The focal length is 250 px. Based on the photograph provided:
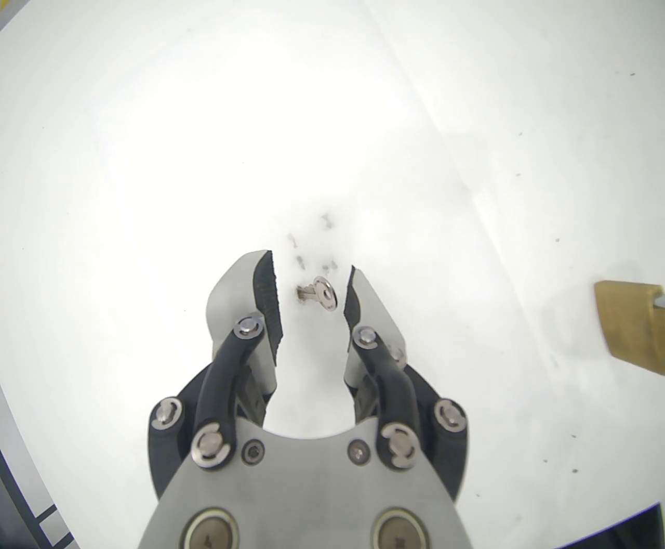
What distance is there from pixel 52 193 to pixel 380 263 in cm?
26.0

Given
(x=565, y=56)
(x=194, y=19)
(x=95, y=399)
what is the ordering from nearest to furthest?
(x=565, y=56) < (x=194, y=19) < (x=95, y=399)

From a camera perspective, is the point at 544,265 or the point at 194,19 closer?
the point at 544,265

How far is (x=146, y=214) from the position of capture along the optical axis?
170 millimetres

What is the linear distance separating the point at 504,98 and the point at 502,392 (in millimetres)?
170

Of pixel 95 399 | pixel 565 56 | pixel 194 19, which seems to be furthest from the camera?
pixel 95 399

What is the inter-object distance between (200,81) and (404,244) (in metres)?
0.172

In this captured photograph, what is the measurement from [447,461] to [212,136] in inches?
7.83

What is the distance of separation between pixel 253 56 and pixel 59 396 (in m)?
0.306

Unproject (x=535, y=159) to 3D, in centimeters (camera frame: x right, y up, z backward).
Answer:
(12.5, 6.7, -13.2)

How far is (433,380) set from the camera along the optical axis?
0.478 feet

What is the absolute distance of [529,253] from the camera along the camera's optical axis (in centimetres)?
13.6

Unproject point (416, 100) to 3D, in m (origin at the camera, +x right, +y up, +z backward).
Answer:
(0.059, 0.103, -0.140)

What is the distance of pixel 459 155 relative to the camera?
139mm

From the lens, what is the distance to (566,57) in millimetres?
126

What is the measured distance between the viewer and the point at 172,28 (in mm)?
162

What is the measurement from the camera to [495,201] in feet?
0.450

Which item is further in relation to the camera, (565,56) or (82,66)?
(82,66)

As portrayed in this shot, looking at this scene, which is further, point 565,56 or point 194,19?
point 194,19

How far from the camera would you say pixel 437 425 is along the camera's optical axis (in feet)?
0.213

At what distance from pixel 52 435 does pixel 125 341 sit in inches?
5.44

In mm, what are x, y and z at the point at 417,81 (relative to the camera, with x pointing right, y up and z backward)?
(60, 115, -140)

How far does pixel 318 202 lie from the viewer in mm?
151
